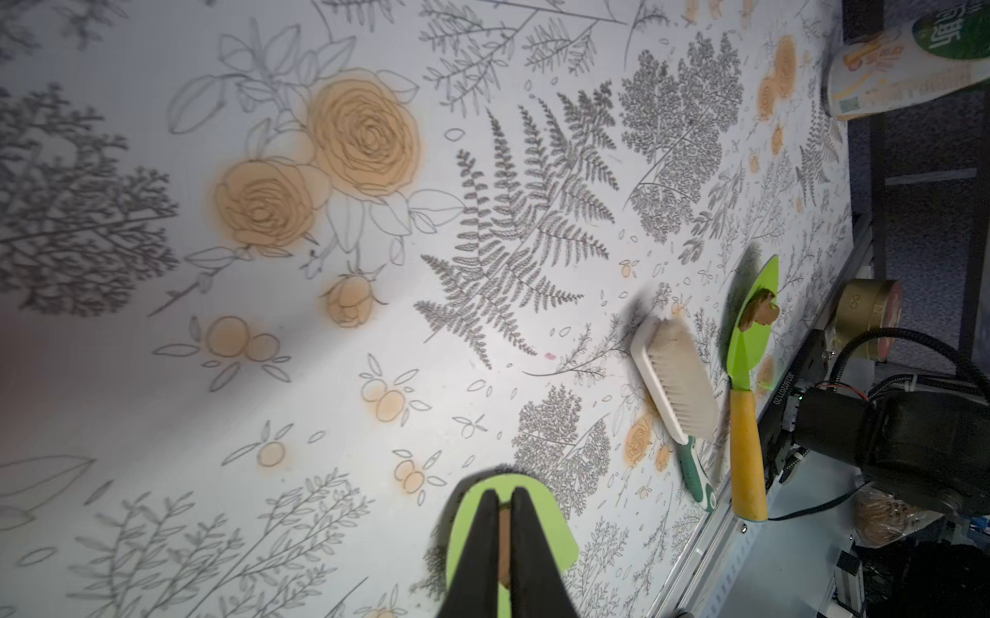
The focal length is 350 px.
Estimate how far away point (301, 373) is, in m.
0.126
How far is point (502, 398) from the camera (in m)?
0.177
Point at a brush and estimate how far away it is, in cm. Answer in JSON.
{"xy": [672, 367], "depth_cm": 22.4}
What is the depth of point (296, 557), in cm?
13.3
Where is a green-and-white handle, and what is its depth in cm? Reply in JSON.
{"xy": [696, 479], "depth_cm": 28.6}
